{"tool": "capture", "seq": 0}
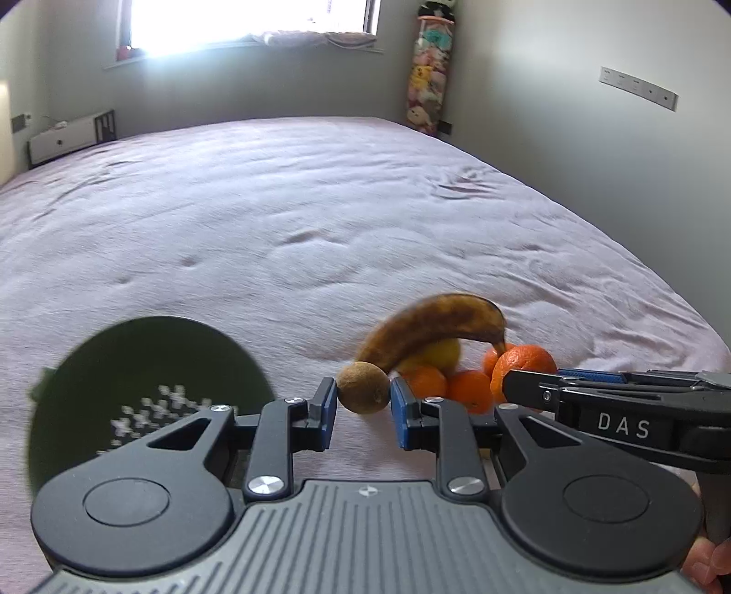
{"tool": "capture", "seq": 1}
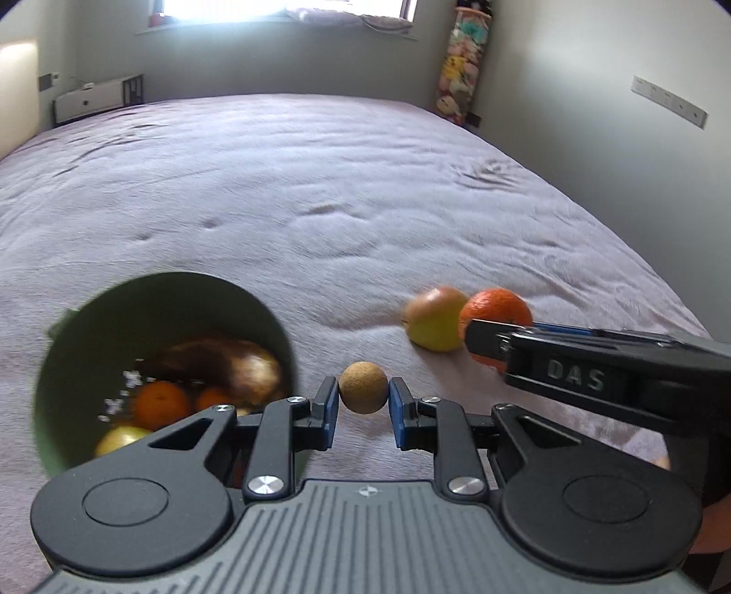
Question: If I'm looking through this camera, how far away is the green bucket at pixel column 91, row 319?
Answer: Looks like 8.1 in.

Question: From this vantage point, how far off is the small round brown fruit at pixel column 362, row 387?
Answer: The camera is 5.4 in from the small round brown fruit at pixel column 362, row 387.

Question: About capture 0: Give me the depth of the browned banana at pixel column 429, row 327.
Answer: Roughly 10.8 in from the viewpoint.

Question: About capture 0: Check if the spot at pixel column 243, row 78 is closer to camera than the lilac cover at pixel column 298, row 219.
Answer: no

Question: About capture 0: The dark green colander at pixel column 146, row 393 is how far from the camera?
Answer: 9.7 in.

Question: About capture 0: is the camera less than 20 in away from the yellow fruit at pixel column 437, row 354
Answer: yes

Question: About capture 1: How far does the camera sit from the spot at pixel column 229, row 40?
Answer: Roughly 59.2 in.

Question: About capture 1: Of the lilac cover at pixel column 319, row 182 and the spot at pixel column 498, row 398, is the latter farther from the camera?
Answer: no

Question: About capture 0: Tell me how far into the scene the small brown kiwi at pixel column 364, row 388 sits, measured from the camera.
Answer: The depth is 5.9 in.

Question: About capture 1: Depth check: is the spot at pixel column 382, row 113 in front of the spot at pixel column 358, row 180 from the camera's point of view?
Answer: no

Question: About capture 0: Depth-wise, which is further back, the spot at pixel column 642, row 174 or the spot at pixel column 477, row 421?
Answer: The spot at pixel column 642, row 174, it's more distant.

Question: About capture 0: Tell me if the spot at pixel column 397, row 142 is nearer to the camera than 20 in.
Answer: no

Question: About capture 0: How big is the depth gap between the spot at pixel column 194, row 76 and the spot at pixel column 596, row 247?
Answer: Close to 35.8 in.

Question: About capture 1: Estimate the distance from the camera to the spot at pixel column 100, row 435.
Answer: Estimated at 7.9 in.

